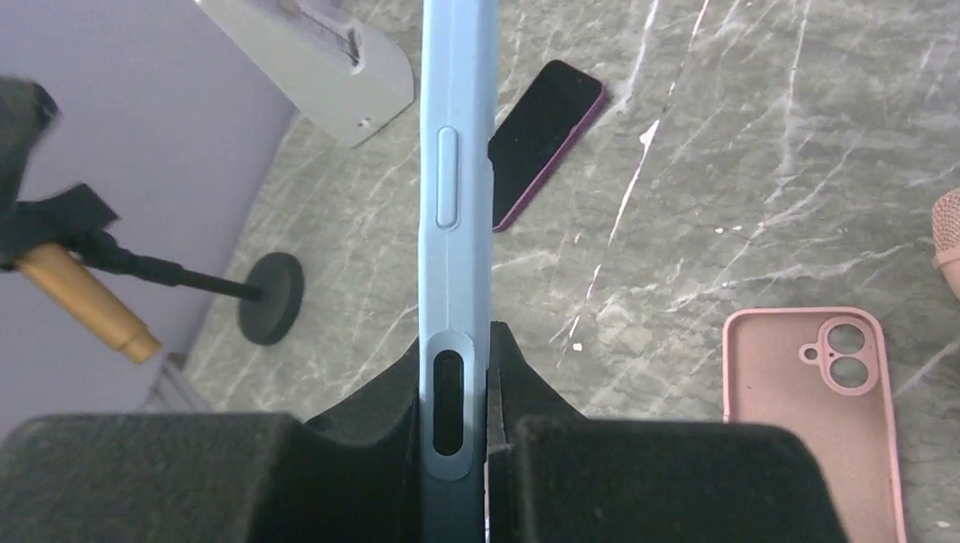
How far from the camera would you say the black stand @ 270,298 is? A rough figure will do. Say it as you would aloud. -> fifty-five centimetres
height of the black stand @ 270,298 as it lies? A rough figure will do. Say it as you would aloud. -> nineteen centimetres
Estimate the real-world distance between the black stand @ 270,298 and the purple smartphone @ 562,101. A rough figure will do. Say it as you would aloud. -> thirty-eight centimetres
